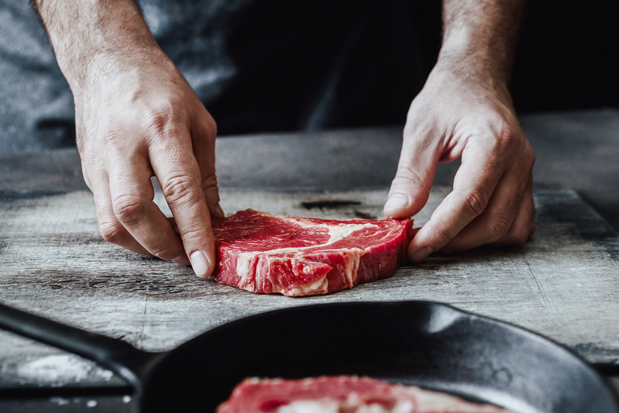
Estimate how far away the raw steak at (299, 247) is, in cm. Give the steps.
Edges: (215, 243), (407, 254)
Physical size ≈ 10.6 cm
Size in pixels = sqrt((407 - 215)^2 + (254 - 243)^2) = 192 px
Focal length ≈ 1550 px
Depth = focal length * physical size / size in pixels = 1550 * 10.6 / 192 = 85.6 cm
